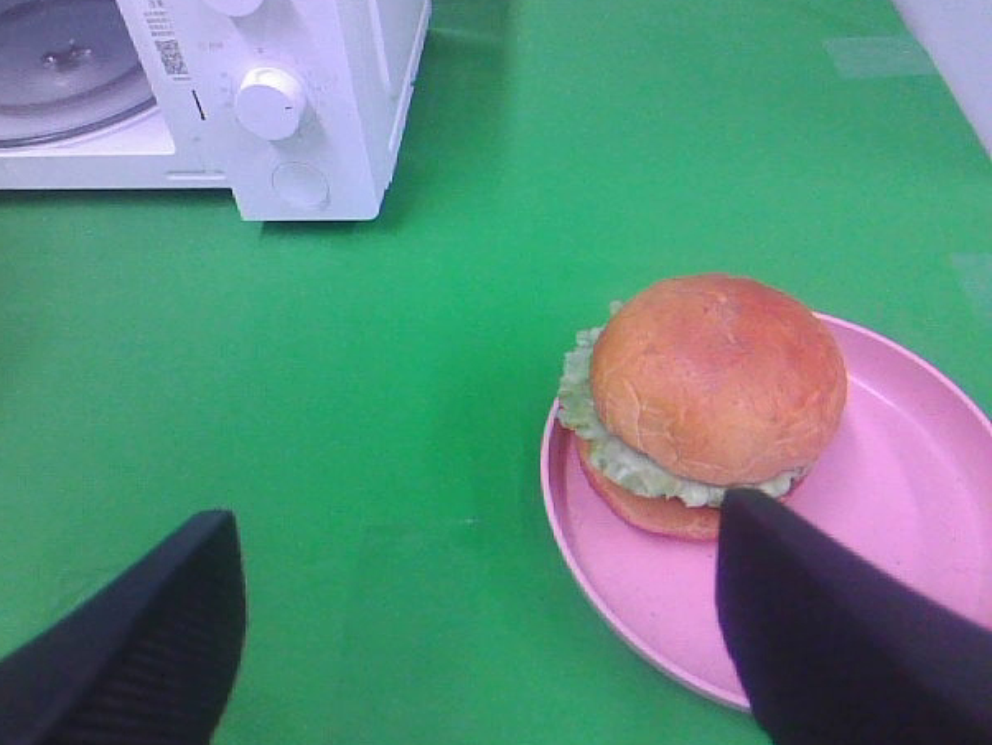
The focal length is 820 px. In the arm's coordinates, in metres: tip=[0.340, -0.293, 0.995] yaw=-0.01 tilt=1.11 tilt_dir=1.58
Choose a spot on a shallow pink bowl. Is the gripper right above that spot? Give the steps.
Shallow pink bowl: pixel (926, 472)
Going straight down, the gripper lands: below the picture
Error right in the picture ≈ 0.217 m
Error up in the picture ≈ 0.160 m
Picture right, in the arm's axes = (cos(yaw), sin(yaw)) = (cos(-0.01), sin(-0.01)) = (1.000, -0.010)
Picture up, in the arm's axes = (-sin(yaw), cos(yaw)) = (0.010, 1.000)
Move = error right × picture right + error up × picture up = 0.217 × (1.000, -0.010) + 0.160 × (0.010, 1.000) = (0.219, 0.158) m
Goal = tip + move = (0.340, -0.293) + (0.219, 0.158) = (0.559, -0.135) m
Distance to move = √(0.219² + 0.158²) = 0.270 m
Lined up (within 0.02 m)? 0.270 ≥ 0.02, so no
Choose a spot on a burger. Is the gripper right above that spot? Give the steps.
Burger: pixel (712, 379)
Going straight down, the gripper lands: below the picture
Error right in the picture ≈ 0.098 m
Error up in the picture ≈ 0.151 m
Picture right, in the arm's axes = (cos(yaw), sin(yaw)) = (cos(-0.01), sin(-0.01)) = (1.000, -0.010)
Picture up, in the arm's axes = (-sin(yaw), cos(yaw)) = (0.010, 1.000)
Move = error right × picture right + error up × picture up = 0.098 × (1.000, -0.010) + 0.151 × (0.010, 1.000) = (0.100, 0.150) m
Goal = tip + move = (0.340, -0.293) + (0.100, 0.150) = (0.440, -0.143) m
Distance to move = √(0.100² + 0.150²) = 0.180 m
Lined up (within 0.02 m)? 0.180 ≥ 0.02, so no
